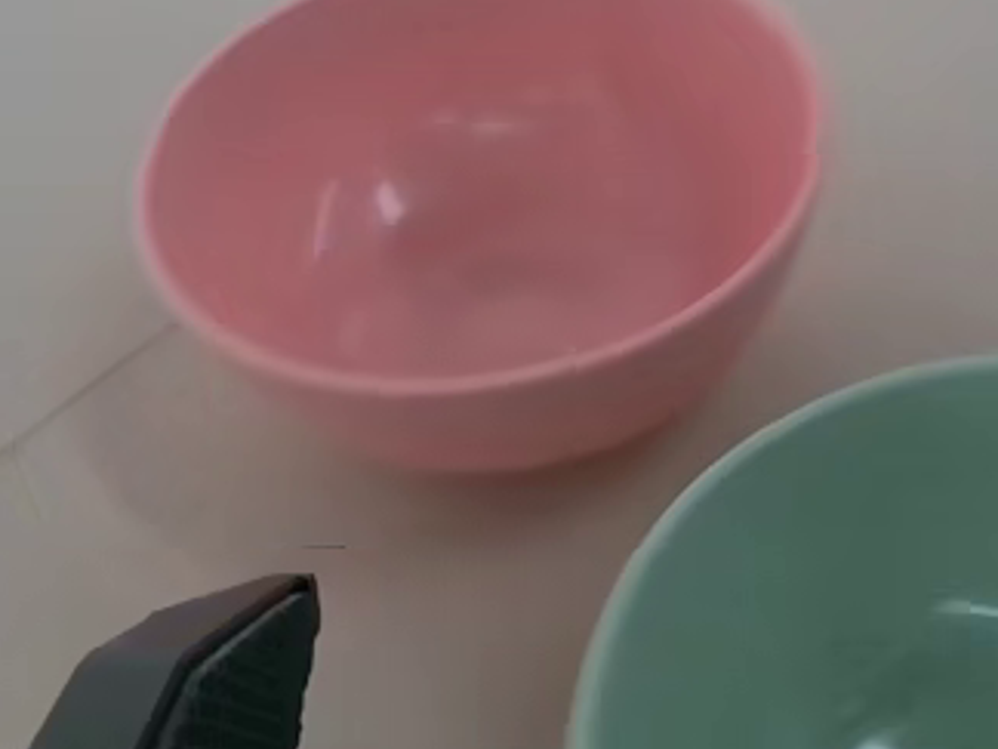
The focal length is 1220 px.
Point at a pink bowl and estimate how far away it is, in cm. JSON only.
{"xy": [485, 192], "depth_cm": 29.5}
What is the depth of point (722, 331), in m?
0.21
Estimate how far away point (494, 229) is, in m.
0.29
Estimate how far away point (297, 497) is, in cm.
26.0
